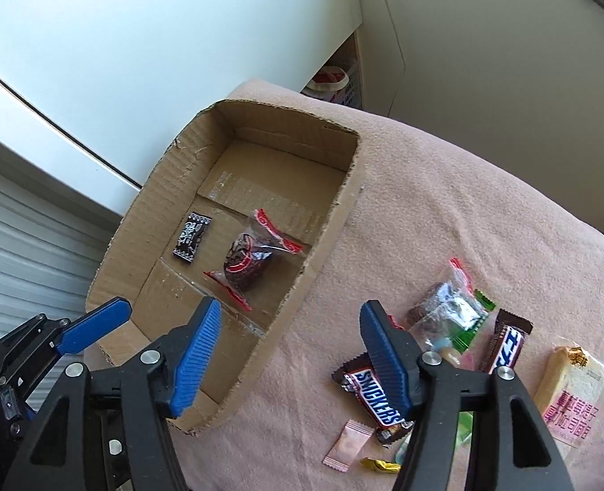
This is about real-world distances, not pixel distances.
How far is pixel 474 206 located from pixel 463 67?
0.468 metres

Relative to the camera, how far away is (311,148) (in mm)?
239

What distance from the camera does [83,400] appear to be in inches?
1.81

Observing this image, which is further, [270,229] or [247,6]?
[247,6]

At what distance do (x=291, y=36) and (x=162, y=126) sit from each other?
0.880 feet

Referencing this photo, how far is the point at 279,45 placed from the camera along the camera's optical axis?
347mm

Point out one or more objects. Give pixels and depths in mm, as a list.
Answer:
- pink fleece cloth [442,220]: 211 mm
- dark round sweet [248,260]: 203 mm
- open brown cardboard box [179,202]: 259 mm
- small pink sachet [348,444]: 172 mm
- brown chocolate bar [506,344]: 155 mm

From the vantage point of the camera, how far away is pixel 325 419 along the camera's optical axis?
0.606ft

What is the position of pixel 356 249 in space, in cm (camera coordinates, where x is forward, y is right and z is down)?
(22.4, 4.5, 0.3)

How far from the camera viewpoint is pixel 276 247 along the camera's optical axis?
0.686 ft

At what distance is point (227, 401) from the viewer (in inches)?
5.88

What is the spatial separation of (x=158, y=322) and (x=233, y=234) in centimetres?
11.8

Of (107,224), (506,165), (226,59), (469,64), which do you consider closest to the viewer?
(226,59)

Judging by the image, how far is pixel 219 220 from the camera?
0.841ft

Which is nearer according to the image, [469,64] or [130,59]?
[130,59]

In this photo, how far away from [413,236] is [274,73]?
34.1 cm

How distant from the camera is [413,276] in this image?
0.206m

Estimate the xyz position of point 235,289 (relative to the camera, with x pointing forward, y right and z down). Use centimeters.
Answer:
(20.5, -5.1, 3.4)
